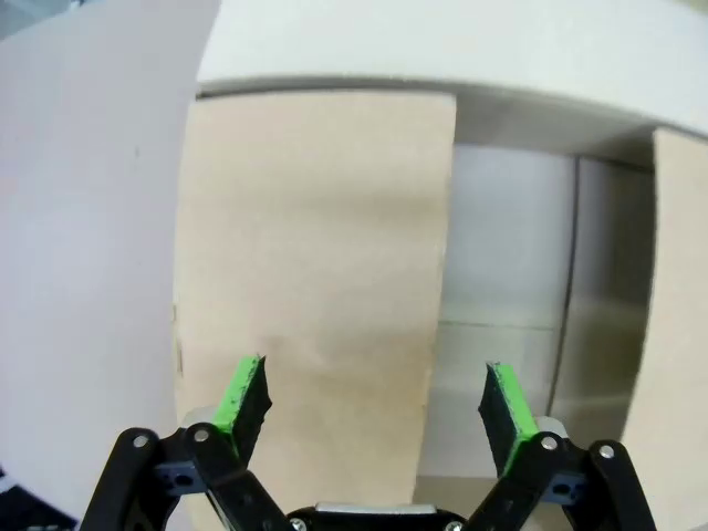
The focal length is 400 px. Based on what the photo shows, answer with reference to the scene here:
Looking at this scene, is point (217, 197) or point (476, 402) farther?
point (476, 402)

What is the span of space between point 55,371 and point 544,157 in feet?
1.57

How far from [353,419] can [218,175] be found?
125 millimetres

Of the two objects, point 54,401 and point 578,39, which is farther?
point 54,401

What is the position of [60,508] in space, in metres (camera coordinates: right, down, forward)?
(-0.378, 0.305, 0.347)

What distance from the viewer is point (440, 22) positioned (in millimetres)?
152

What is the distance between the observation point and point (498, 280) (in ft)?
0.85

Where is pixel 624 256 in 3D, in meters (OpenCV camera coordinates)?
(0.195, -0.011, 0.244)

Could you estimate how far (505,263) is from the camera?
10.15 inches

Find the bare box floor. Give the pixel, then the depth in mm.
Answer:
(503, 288), 259 mm

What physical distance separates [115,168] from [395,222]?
0.26 m

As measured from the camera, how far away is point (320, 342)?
0.17 meters

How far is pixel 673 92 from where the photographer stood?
14.0 cm

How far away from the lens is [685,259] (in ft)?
0.47

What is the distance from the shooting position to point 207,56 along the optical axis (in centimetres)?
16.5

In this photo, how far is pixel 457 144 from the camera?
25.6 cm

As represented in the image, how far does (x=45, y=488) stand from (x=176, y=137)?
468 millimetres

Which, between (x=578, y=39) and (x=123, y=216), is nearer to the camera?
(x=578, y=39)
